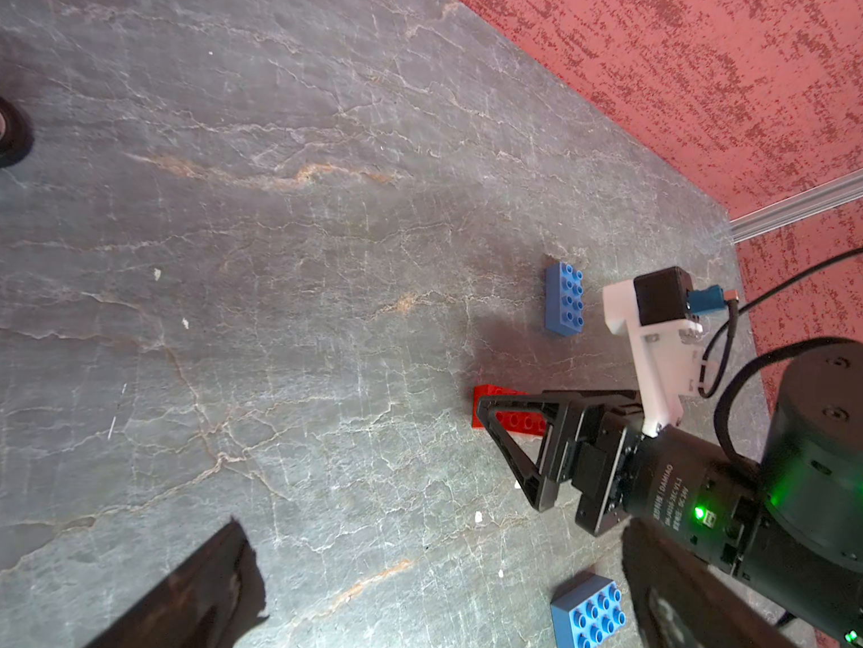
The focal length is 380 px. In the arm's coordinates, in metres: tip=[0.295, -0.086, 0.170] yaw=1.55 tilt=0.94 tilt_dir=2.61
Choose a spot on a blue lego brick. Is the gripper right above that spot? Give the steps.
Blue lego brick: pixel (585, 612)
Spot straight below the gripper: (284, 491)
Error right in the image ≈ 0.235 m
Error up in the image ≈ -0.092 m
Image right, in the arm's axes = (cos(yaw), sin(yaw)) = (cos(1.55), sin(1.55)) = (0.021, 1.000)
Image up, in the arm's axes = (-sin(yaw), cos(yaw)) = (-1.000, 0.021)
Move = error right * image right + error up * image up = 0.235 * (0.021, 1.000) + (-0.092) * (-1.000, 0.021) = (0.097, 0.233) m
New position = tip + move = (0.295, -0.086) + (0.097, 0.233) = (0.392, 0.147) m
Length of the move = sqrt(0.097^2 + 0.233^2) = 0.252 m
Lined up (within 0.02 m)? 0.252 >= 0.02, so no
